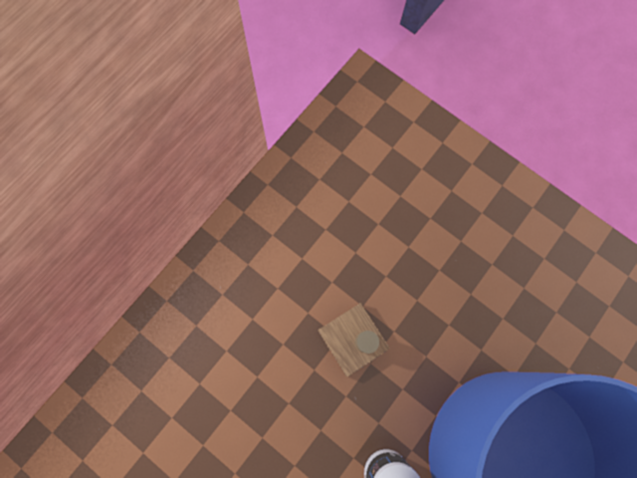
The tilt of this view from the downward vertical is 13 deg.
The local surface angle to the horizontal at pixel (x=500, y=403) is 89 deg.
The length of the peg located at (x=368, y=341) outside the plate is 25 millimetres.
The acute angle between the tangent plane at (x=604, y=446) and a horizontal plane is 88 deg.
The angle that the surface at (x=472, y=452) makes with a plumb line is 1 deg.
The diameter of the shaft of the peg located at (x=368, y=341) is 26 millimetres.
